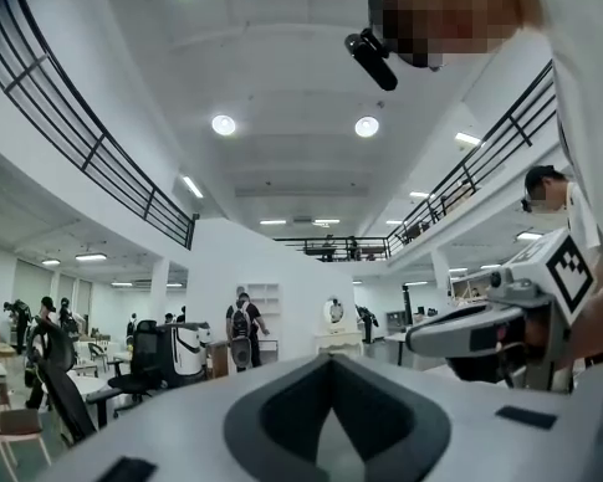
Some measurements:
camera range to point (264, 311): 3.83 meters
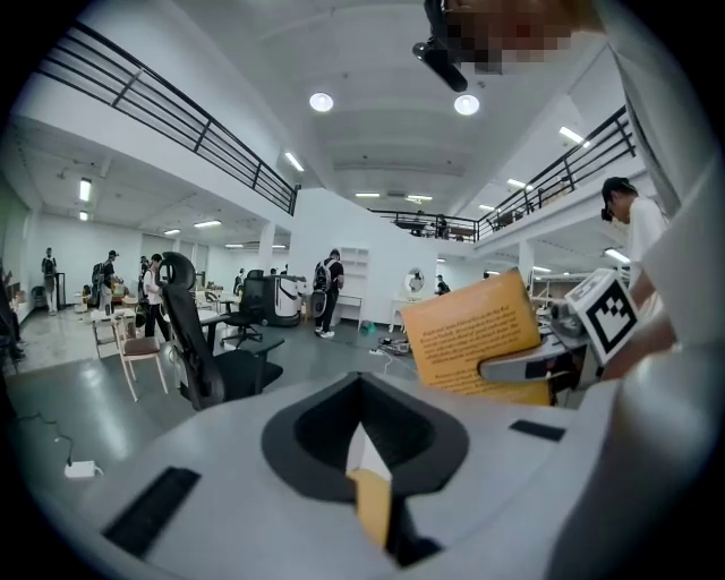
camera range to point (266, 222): 3.64 meters
